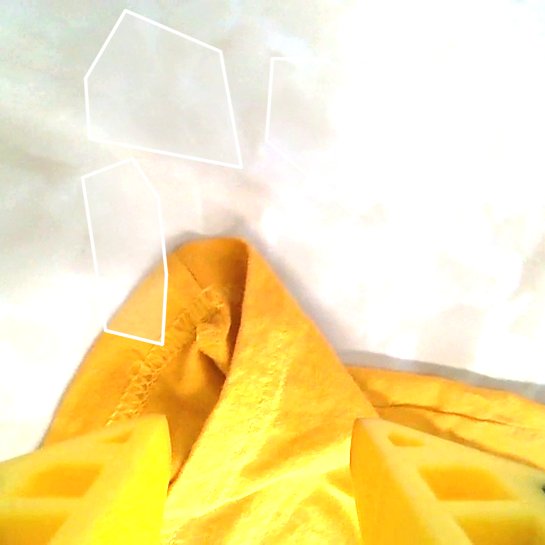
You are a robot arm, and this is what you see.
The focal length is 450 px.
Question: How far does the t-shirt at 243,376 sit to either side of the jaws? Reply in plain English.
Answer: I'd say 0.2in left.

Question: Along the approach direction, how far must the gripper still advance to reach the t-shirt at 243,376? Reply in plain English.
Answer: Estimated 1.1in.

